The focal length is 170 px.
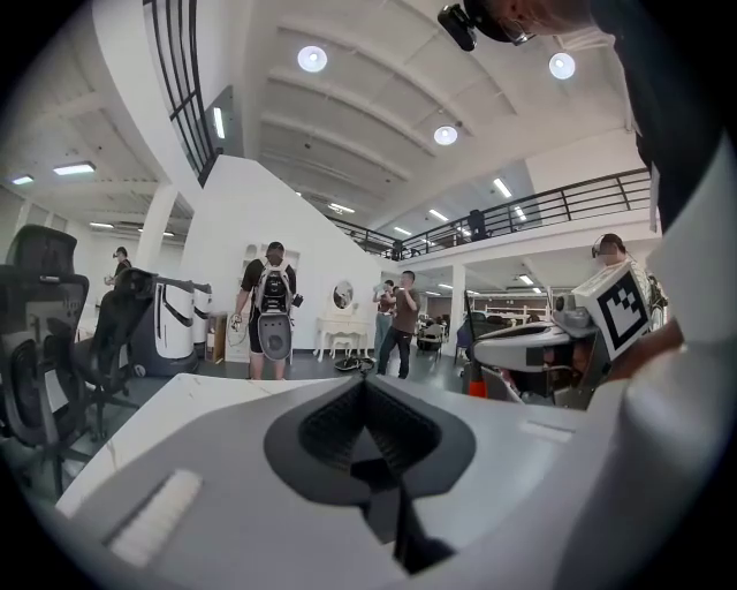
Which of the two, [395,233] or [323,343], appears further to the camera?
[395,233]

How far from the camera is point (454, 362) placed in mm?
3620

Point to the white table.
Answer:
(173, 403)

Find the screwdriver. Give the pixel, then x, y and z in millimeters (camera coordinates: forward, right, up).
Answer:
[476,387], at (172, 130, -113)

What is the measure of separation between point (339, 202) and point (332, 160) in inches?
90.93

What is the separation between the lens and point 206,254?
7.295 ft

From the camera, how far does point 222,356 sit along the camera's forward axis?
6.968ft

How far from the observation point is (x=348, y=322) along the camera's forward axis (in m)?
3.526

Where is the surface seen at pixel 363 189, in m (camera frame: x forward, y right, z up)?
(6.762, -0.154, 4.409)

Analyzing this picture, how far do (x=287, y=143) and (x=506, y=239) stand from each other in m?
6.868

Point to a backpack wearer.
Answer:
(273,327)

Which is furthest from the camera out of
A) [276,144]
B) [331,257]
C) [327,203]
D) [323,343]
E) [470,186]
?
[327,203]

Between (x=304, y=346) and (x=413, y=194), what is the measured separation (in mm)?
6420

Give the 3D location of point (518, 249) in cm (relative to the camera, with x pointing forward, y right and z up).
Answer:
(306.5, 334.9, 96.3)

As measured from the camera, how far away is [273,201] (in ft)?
9.358

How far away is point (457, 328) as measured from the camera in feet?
13.376

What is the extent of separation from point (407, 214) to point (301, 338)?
6.571 m

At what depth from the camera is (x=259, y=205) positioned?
271.2 centimetres

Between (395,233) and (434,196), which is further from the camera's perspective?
(395,233)

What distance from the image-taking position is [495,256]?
3.524 meters
